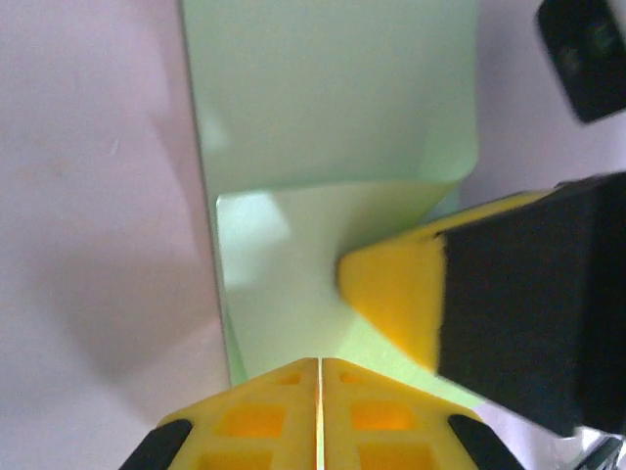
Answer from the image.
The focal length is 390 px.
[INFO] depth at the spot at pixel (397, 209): 13.3 centimetres
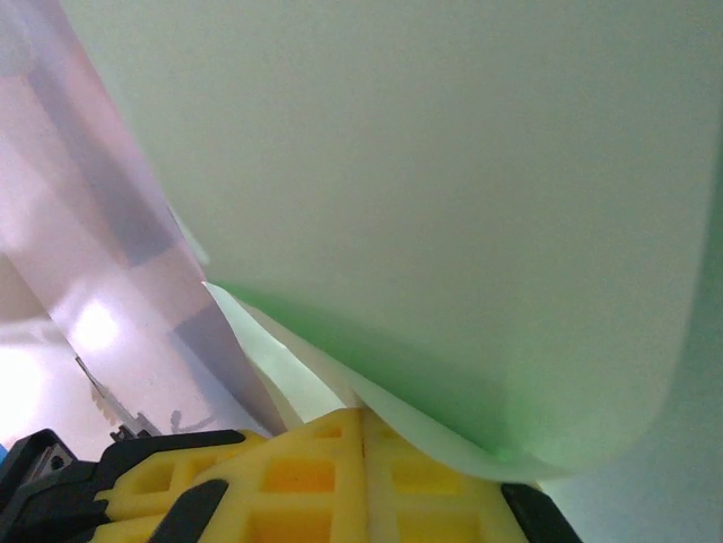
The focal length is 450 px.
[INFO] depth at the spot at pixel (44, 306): 53.6 centimetres
